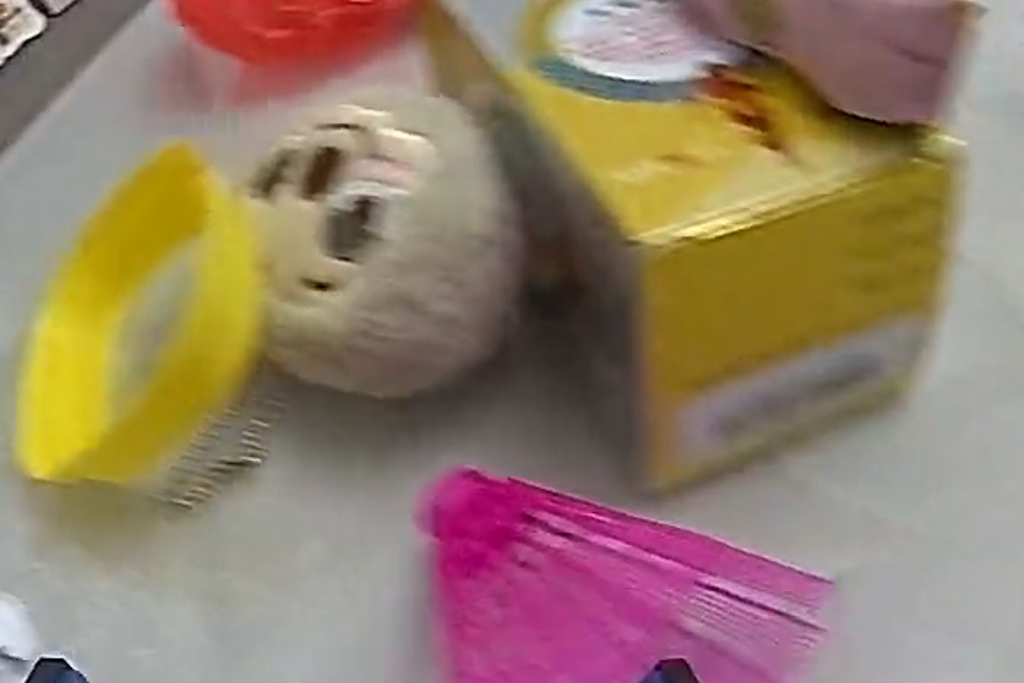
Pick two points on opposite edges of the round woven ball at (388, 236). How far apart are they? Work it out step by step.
True span ≈ 5.8 cm
Endpoints: (374, 106), (406, 399)
Apparent span = √((406 - 374)² + (399 - 106)²) = 295 px
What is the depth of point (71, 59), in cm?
116.5
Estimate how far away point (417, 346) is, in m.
0.20
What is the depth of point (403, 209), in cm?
19.5
